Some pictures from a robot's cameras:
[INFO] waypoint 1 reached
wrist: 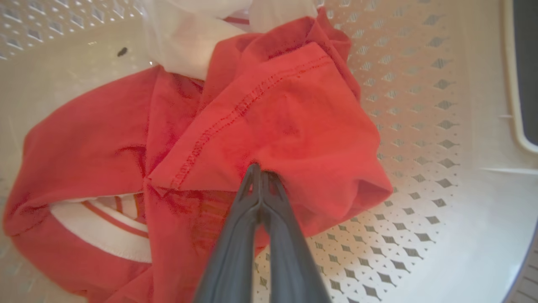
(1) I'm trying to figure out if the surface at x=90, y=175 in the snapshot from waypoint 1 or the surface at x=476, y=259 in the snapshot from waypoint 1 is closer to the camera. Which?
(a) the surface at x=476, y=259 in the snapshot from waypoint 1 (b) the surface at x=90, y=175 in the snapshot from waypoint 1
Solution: (a) the surface at x=476, y=259 in the snapshot from waypoint 1
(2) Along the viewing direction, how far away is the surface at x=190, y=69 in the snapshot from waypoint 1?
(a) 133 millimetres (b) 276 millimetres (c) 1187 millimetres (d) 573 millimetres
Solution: (a) 133 millimetres
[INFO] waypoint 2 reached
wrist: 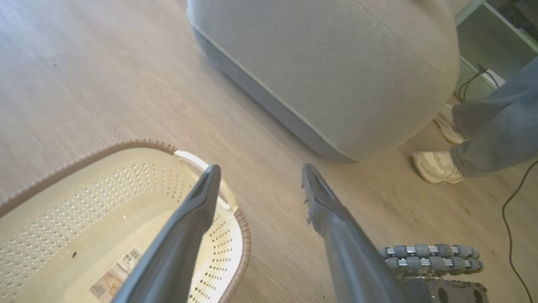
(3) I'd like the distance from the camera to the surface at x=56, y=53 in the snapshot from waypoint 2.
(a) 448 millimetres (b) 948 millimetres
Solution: (a) 448 millimetres
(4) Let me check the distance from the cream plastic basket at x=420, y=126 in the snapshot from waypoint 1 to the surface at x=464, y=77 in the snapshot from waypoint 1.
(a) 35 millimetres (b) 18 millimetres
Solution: (a) 35 millimetres
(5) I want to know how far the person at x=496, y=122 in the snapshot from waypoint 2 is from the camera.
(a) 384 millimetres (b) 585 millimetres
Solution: (b) 585 millimetres
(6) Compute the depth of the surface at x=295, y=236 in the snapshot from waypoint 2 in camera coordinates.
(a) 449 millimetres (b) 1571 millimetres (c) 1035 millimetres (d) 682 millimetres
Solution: (a) 449 millimetres
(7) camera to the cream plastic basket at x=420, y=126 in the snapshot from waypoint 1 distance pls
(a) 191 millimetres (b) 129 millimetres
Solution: (b) 129 millimetres
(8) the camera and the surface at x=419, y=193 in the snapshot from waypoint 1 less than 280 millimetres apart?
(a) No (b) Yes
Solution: (b) Yes
